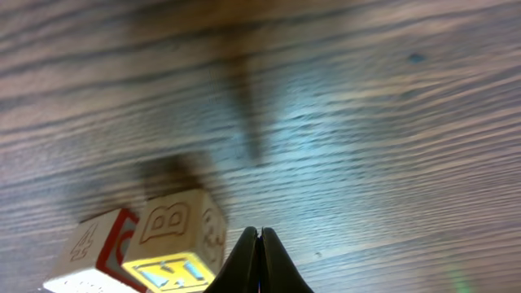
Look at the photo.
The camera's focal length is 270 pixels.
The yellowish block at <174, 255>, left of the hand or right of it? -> That's left.
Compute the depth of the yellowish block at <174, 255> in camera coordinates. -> Somewhere near 9.3 cm.
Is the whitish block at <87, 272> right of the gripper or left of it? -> I'm going with left.
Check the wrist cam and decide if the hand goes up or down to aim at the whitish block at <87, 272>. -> The answer is down.
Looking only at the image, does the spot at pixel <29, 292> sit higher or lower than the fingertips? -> The spot at pixel <29, 292> is lower in the image.
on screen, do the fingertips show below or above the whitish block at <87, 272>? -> The fingertips appear above the whitish block at <87, 272> in the image.
